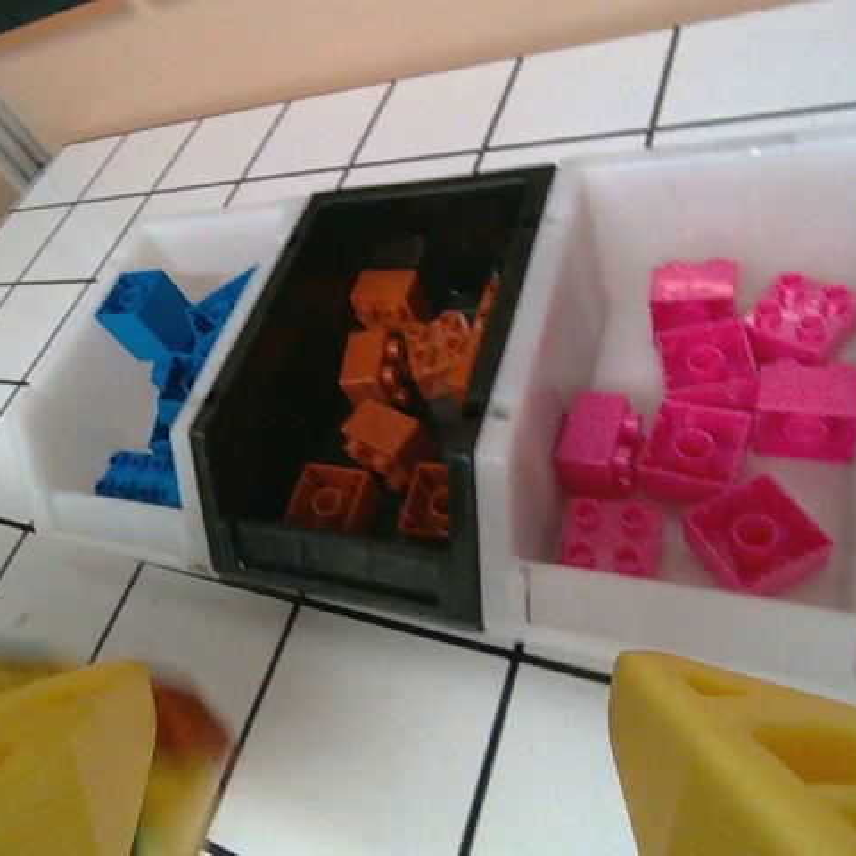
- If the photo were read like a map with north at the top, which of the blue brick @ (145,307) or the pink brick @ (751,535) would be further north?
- The blue brick
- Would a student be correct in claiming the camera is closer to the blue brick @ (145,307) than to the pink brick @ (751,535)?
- No
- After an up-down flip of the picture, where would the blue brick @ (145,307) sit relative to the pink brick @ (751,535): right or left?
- Left
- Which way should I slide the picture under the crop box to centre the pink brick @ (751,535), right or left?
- Left
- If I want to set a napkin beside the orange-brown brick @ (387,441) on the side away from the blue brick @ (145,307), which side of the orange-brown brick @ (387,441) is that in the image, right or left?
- Right
